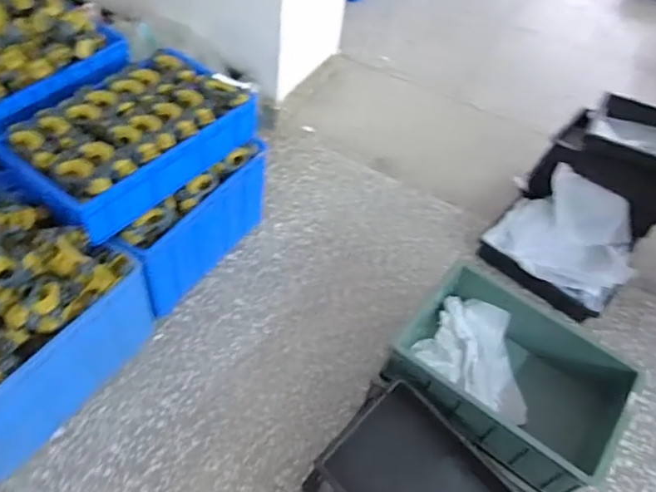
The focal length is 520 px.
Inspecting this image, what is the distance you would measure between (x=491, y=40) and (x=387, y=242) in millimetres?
1160

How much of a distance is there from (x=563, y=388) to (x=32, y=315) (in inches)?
48.36

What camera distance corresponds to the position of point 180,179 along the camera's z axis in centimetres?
137.6

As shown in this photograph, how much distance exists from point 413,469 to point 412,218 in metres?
0.906

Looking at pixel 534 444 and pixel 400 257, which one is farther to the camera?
pixel 400 257

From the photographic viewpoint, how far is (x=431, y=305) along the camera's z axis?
1431 mm

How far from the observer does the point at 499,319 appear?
1392 mm

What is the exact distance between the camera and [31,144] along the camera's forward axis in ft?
4.002

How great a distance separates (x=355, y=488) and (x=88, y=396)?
74.6cm

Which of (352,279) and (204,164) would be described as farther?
(352,279)

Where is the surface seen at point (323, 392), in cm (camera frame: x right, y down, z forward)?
(-1.4, 41.0, 144.4)

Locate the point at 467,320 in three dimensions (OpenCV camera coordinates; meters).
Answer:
(0.370, 0.199, 1.411)

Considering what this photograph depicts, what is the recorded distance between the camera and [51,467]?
122.7cm

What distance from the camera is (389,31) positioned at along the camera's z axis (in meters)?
2.622

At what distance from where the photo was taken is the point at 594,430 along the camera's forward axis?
3.844ft

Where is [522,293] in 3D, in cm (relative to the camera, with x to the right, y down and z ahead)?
(62.0, 15.4, 170.8)

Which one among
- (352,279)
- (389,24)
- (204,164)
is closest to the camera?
(204,164)

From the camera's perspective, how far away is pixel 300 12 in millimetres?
1942

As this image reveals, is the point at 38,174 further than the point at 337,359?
No

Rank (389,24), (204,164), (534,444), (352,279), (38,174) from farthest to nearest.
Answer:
(389,24) > (352,279) > (204,164) > (38,174) > (534,444)

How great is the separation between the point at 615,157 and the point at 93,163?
1.454 m

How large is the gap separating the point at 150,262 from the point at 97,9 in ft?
4.430

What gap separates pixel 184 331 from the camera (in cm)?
150.0
